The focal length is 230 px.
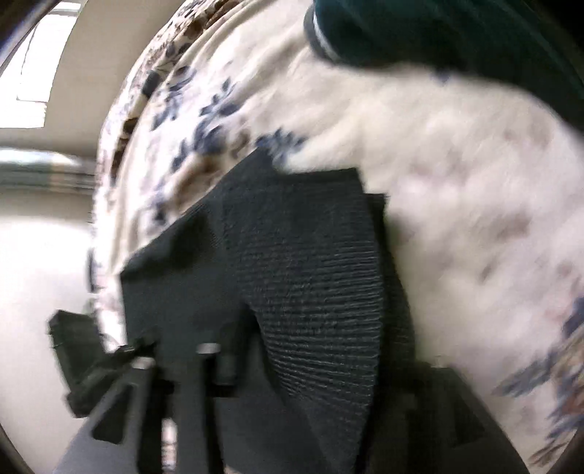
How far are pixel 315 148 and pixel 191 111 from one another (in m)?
0.199

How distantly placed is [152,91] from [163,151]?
224 mm

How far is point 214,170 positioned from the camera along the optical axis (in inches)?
8.06

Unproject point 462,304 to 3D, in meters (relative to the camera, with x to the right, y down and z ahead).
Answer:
(0.102, 0.034, 0.103)

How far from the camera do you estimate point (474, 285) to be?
99 mm

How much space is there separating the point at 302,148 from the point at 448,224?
0.114 m

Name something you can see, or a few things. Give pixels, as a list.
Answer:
- window (32, 73)
- ribbed black garment (314, 276)

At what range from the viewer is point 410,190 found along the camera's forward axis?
0.395ft

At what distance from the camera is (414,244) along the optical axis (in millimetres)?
120

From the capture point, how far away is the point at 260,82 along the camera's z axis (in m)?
0.176

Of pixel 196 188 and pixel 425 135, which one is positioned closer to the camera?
pixel 425 135

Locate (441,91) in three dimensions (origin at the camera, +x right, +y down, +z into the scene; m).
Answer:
(0.103, -0.108, 0.101)

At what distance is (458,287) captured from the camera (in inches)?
4.13

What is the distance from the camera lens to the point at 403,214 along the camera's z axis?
4.86 inches

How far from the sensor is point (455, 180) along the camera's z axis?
0.344ft

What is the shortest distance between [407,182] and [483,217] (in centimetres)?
5.3

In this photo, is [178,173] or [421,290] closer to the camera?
[421,290]

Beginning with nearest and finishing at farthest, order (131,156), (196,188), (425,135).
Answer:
(425,135) < (196,188) < (131,156)
